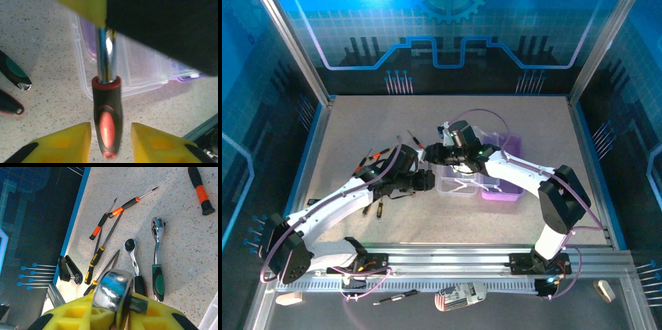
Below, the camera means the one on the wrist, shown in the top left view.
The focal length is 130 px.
my fingertips and the ratchet located at x=108, y=112: how far apart? Round it. Write numbers in words.
three centimetres

